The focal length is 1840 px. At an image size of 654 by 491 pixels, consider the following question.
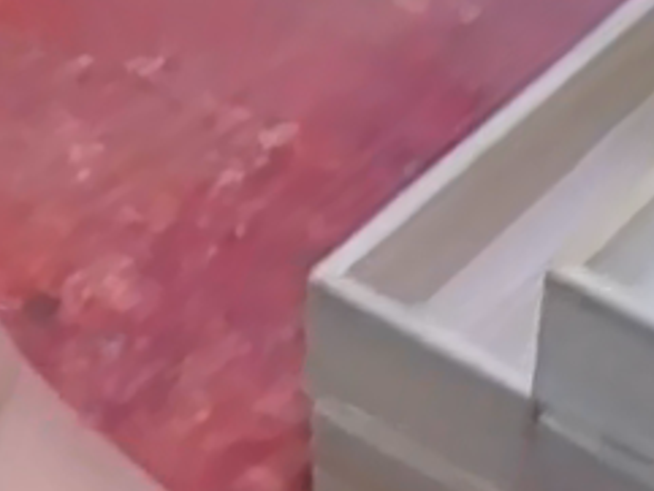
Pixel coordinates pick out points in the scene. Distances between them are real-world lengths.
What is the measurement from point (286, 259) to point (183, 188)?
105 millimetres

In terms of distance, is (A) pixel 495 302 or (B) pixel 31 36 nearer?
(A) pixel 495 302

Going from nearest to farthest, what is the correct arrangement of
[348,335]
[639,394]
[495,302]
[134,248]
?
1. [639,394]
2. [348,335]
3. [495,302]
4. [134,248]

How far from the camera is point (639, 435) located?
1.908 ft

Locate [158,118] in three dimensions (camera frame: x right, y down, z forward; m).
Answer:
(-0.086, -0.065, 0.947)

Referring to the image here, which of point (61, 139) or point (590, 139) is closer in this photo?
point (590, 139)

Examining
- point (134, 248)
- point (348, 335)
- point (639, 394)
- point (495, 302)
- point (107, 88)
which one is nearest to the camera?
point (639, 394)

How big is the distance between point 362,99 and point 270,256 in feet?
0.421

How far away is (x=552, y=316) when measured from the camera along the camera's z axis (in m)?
0.575

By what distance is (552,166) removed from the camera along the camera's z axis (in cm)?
77.1

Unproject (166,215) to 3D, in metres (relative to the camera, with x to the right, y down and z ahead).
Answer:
(-0.078, -0.015, 0.901)

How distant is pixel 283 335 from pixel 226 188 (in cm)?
13.5

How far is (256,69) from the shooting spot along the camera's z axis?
95.1cm

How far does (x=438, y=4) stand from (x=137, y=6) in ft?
0.533

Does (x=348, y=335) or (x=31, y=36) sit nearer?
(x=348, y=335)

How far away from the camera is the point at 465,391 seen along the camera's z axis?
632mm

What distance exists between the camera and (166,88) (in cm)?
96.1

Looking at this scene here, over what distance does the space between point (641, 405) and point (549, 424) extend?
0.045 meters

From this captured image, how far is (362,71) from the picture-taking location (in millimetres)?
956

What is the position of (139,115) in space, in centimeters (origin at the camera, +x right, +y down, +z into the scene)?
(-9.6, -6.7, 94.9)

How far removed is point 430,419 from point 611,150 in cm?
22.4

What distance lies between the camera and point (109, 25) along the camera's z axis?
983 mm

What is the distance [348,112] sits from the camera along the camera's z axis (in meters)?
0.924
